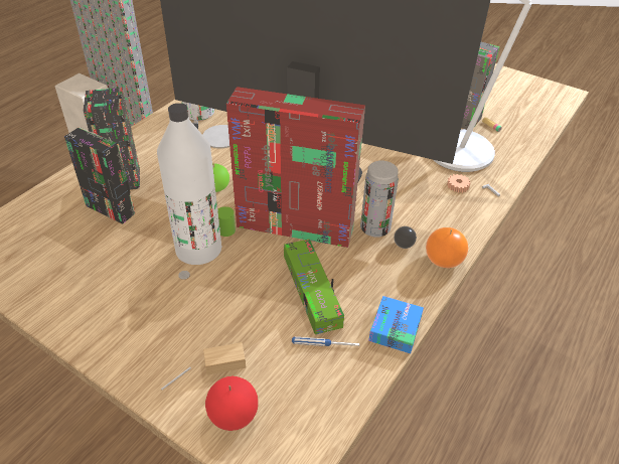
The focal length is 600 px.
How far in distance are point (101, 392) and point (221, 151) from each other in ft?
2.056

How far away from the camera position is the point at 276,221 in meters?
1.162

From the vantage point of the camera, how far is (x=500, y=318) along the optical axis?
2.233 metres

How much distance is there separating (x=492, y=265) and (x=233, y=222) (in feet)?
5.066

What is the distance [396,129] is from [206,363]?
1.798 feet

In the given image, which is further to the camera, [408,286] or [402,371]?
[408,286]

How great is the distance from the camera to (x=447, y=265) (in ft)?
3.607

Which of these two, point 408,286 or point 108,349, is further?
point 408,286

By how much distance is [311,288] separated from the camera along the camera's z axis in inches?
40.98

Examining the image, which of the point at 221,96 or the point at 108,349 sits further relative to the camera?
the point at 221,96

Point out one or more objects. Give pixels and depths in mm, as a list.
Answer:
- box (295, 164): 1055 mm
- cylinder (226, 220): 1151 mm

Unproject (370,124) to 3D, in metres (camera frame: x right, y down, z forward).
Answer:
(0.116, -0.204, 1.148)

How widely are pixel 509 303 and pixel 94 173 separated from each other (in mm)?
1676

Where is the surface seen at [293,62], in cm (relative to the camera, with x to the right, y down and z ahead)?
(-3.0, -31.2, 111.3)

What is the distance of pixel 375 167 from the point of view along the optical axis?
1.104 meters

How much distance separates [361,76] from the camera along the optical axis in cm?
108.9

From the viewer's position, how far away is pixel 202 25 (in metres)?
1.138

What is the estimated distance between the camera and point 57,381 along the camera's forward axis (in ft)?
6.556
